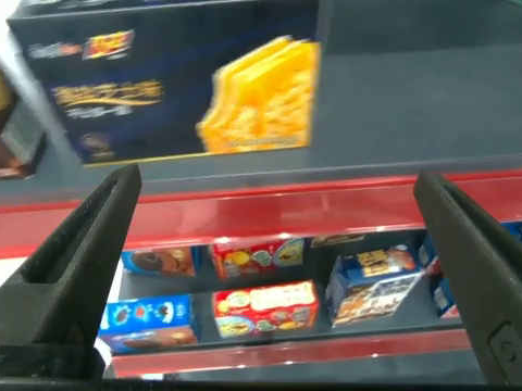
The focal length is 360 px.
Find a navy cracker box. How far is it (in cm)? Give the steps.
Location: (177, 79)
Edge pixels: (39, 82), (315, 82)
Span in the image = 315 - 39 = 276 px
Real span ≈ 14.9 cm
Depth = focal length * real span / span in the image = 360 * 14.9 / 276 = 19.4 cm
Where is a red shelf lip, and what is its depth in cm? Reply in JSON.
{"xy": [353, 205], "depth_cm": 23.3}
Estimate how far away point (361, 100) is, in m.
0.27
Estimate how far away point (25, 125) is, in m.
0.23
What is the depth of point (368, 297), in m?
0.47
